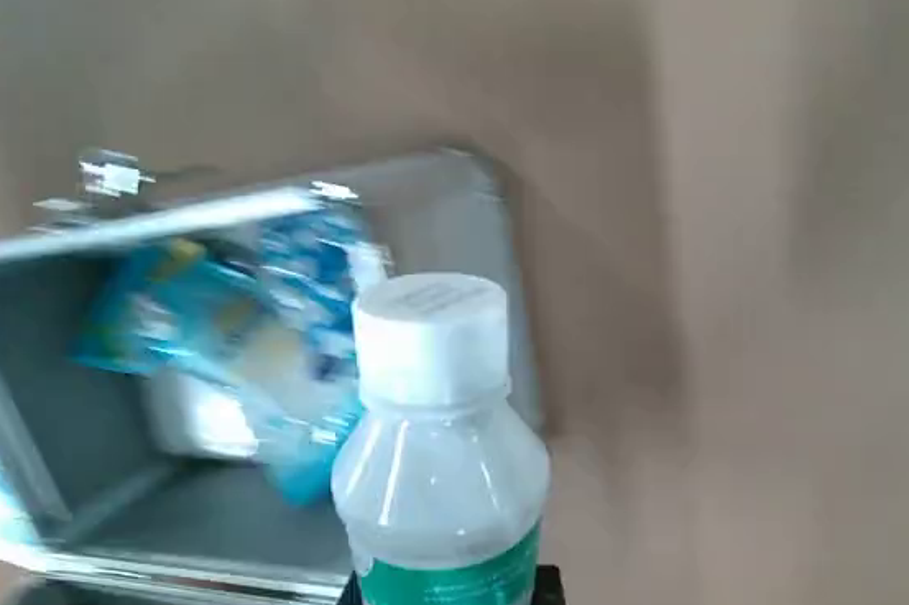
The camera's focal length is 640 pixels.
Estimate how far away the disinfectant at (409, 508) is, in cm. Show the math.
Actual size: about 4.0 cm
Edges: (334, 503), (541, 517)
Size in pixels = sqrt((541 - 334)^2 + (517 - 503)^2) = 207 px
Distance = focal length * actual size / size in pixels = 640 * 4.0 / 207 = 12.4 cm
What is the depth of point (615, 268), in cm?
28.9
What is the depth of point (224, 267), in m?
0.34
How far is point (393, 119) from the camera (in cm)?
29.7
